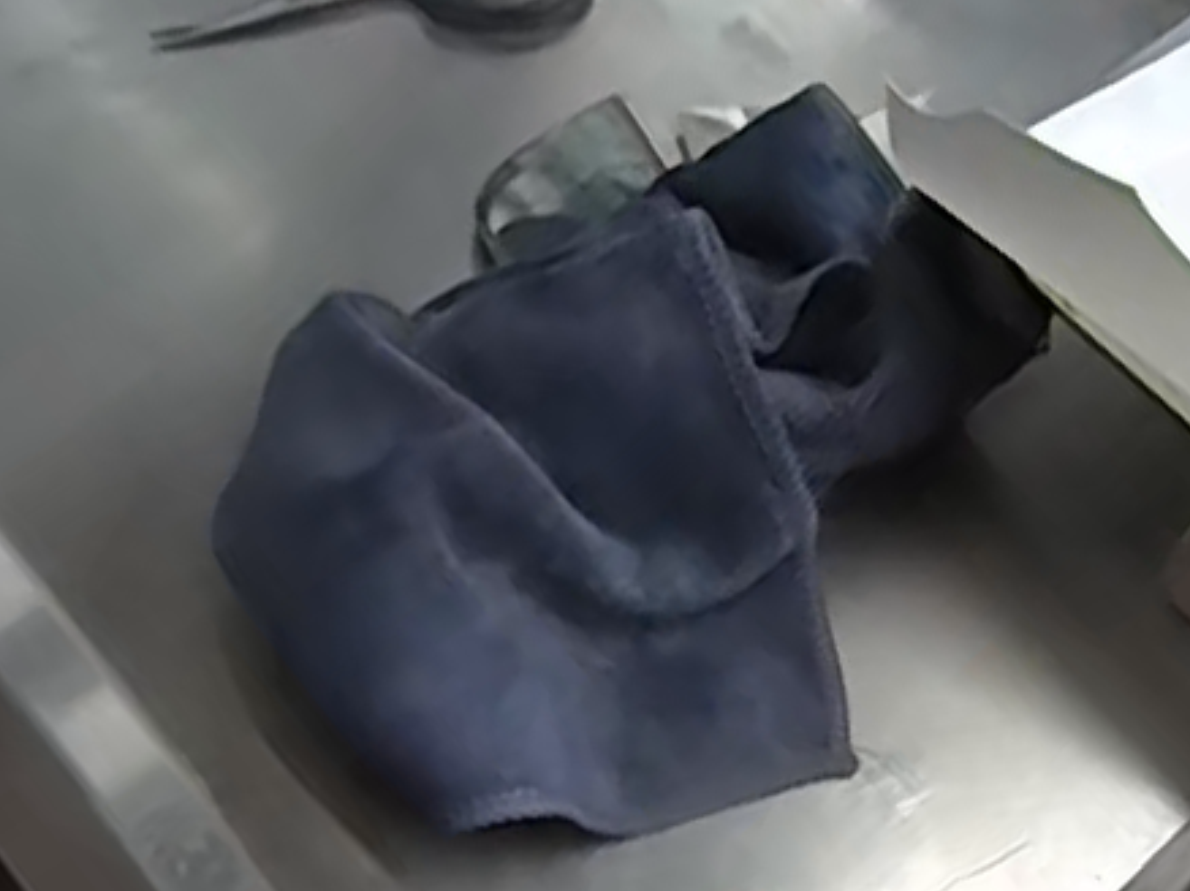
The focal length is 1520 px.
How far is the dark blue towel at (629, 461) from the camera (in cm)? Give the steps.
Edges: (277, 653), (1050, 317)
True size ≈ 20.6 cm
Size in pixels = √((1050 − 277)² + (653 − 317)²) = 843 px
Distance = focal length × true size / size in pixels = 1520 × 20.6 / 843 = 37.1 cm
